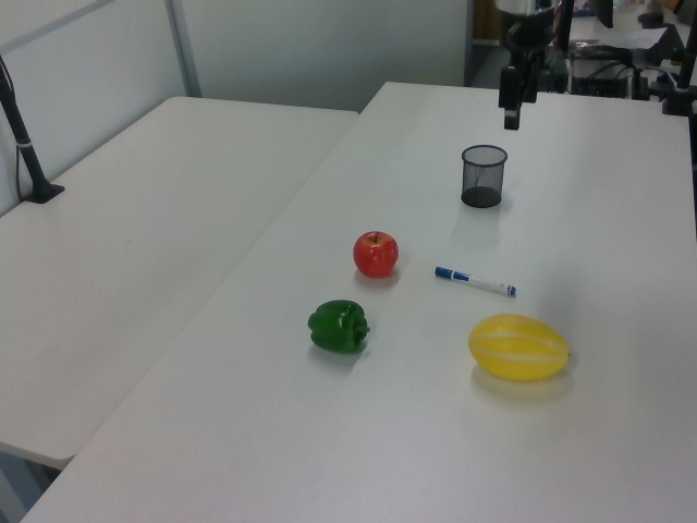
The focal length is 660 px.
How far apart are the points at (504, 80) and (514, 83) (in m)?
0.015
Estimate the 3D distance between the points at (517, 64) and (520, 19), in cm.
6.1
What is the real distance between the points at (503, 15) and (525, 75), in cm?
8.9
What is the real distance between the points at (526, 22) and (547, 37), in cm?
4.2
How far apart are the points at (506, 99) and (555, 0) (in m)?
0.144
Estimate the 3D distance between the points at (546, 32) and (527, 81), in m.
0.071
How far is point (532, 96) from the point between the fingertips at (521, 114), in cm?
4.5
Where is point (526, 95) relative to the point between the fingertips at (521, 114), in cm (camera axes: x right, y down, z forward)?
1.5, -3.6, 2.3
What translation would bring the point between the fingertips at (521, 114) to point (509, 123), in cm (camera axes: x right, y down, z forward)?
-2.9, 2.2, -4.2
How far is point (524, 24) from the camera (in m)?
0.906
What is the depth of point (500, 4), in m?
0.909
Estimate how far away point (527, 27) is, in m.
0.906
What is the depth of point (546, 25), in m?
0.908
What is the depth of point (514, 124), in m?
0.981
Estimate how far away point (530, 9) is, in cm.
88.4
